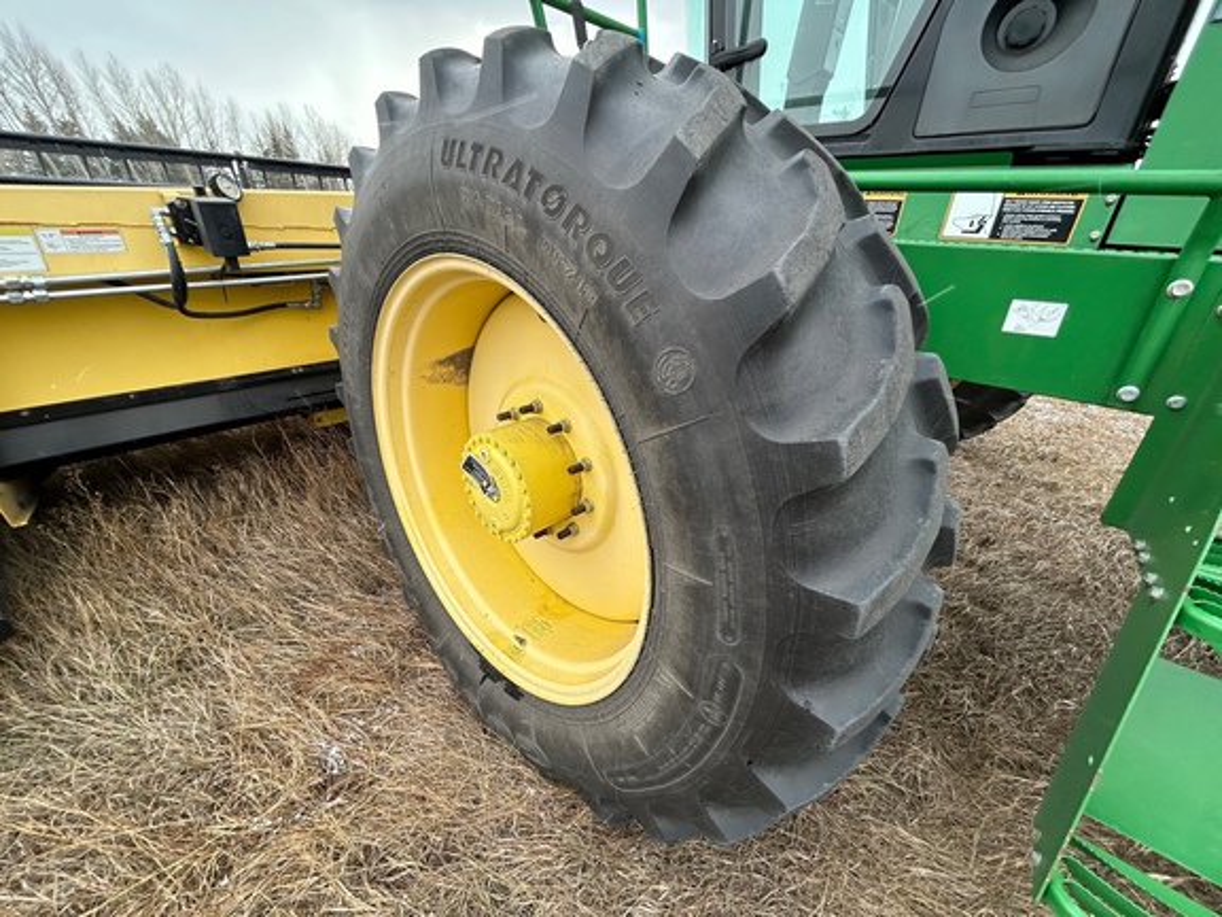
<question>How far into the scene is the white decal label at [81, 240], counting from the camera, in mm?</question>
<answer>1683</answer>
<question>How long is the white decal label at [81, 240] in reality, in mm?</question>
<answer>204</answer>
